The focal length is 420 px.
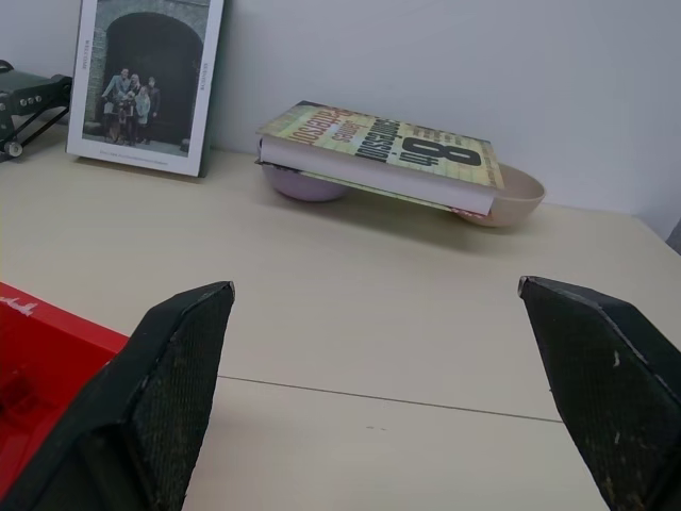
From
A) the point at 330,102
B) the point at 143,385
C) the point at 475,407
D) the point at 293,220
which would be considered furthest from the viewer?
the point at 330,102

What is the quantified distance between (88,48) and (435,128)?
45.1 centimetres

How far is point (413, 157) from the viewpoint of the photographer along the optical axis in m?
0.45

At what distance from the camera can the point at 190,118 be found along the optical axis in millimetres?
503

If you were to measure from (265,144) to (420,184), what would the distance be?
0.17 meters

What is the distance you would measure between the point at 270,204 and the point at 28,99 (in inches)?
12.53

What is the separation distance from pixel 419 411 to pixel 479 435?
3.9 cm

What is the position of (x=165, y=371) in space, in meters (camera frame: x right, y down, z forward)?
(-0.026, 0.018, 0.066)

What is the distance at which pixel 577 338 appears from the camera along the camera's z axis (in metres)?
0.08

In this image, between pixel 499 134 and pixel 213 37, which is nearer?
pixel 213 37

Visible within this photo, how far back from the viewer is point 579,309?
0.08 metres

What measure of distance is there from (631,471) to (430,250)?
394mm

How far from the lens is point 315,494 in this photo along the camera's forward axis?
0.21 m

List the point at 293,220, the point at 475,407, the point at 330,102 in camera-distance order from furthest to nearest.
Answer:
the point at 330,102
the point at 293,220
the point at 475,407

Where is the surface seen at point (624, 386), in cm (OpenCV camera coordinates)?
(4.7, 2.1, 6.7)

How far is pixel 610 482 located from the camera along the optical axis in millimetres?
70

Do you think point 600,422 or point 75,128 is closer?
point 600,422

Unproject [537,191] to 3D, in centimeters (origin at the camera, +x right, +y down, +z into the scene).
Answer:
(26.6, -8.5, 53.9)

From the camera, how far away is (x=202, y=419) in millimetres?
82

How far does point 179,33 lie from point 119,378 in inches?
21.24

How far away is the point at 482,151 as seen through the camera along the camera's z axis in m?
0.52

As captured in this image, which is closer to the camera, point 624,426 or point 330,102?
point 624,426

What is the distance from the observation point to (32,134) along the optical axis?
50.4 centimetres
